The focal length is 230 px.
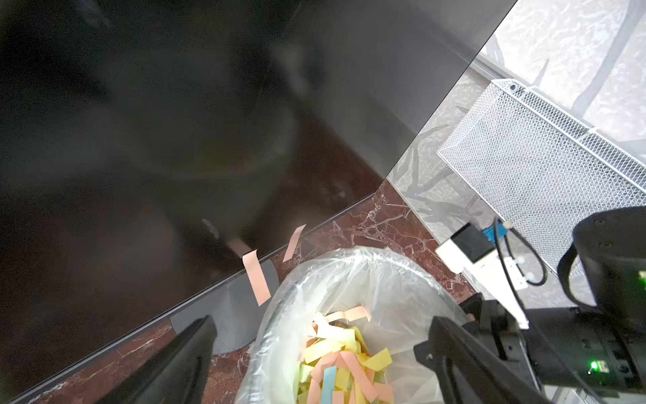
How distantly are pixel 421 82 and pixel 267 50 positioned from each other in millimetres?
193

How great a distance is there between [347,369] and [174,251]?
0.850ft

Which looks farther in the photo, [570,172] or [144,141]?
[570,172]

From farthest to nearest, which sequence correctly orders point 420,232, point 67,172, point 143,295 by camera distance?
point 420,232
point 143,295
point 67,172

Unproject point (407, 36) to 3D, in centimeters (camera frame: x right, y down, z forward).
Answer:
(6.5, -11.5, 17.0)

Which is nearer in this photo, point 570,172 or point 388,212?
point 570,172

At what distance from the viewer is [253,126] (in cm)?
13.7

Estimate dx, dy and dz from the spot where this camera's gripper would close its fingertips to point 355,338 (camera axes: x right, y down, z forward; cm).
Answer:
(4.9, 13.9, 23.8)

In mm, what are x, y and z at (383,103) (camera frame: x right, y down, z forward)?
(60, -89, 221)

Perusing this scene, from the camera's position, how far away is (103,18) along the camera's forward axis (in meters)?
0.069

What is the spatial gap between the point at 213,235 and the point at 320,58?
0.155 m

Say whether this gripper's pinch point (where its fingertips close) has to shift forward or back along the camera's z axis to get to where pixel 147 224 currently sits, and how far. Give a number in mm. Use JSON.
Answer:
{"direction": "forward", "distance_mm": 45}

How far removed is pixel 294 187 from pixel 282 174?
3.3 cm

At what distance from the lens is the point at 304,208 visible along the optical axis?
29.2cm

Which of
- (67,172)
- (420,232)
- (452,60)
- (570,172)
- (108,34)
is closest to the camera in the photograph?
(108,34)

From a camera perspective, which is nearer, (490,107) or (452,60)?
(452,60)

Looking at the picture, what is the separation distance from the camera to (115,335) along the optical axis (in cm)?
21.2

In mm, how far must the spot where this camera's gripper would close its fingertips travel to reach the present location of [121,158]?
113

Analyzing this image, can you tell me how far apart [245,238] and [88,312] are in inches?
4.86

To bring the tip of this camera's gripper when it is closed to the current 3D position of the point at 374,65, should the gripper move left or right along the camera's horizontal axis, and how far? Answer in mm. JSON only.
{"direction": "right", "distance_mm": 40}

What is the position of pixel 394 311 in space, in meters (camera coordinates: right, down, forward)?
(0.099, 0.140, 0.306)

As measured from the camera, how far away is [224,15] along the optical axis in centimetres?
8.7

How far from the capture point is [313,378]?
0.296 meters

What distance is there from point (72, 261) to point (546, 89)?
2.400 feet

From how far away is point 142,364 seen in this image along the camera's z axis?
361 mm

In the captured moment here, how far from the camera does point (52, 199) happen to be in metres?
0.096

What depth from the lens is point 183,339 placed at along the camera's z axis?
0.079 m
